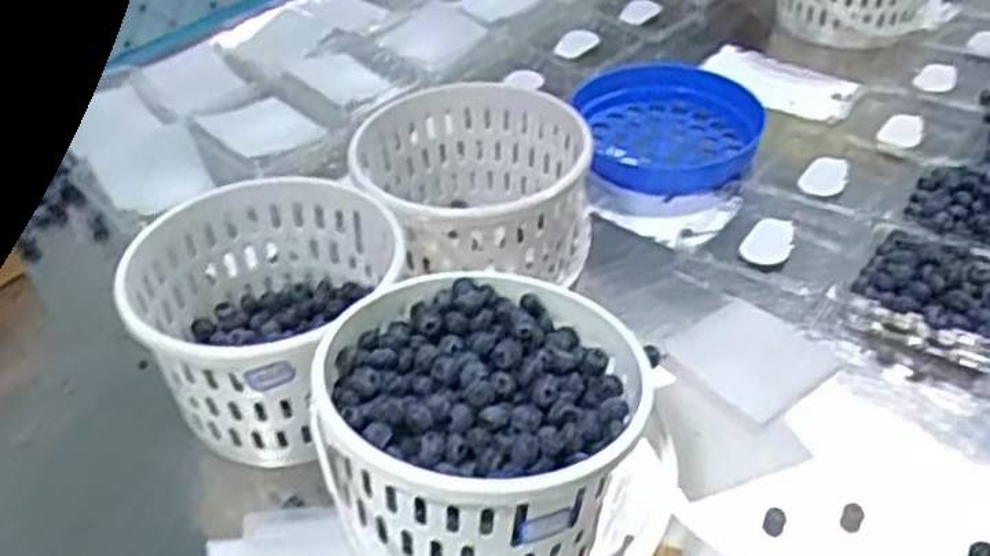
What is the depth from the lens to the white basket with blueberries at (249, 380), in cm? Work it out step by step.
Edge pixels: (114, 272), (403, 272)
Physical size parallel to the image plane: about 19.5 cm
Apparent size = 403 - 114 = 289 px
Focal length: about 920 px
Depth = focal length * physical size / apparent size = 920 * 19.5 / 289 = 62.1 cm
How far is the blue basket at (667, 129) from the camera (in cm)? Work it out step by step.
Edge pixels: (571, 105), (762, 105)
Physical size parallel to the image plane: about 18.2 cm
Apparent size = 762 - 571 = 191 px
Depth = focal length * physical size / apparent size = 920 * 18.2 / 191 = 87.7 cm
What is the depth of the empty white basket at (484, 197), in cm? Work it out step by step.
Edge pixels: (346, 156), (592, 156)
Physical size parallel to the image plane: about 19.3 cm
Apparent size = 592 - 346 = 246 px
Depth = focal length * physical size / apparent size = 920 * 19.3 / 246 = 72.2 cm
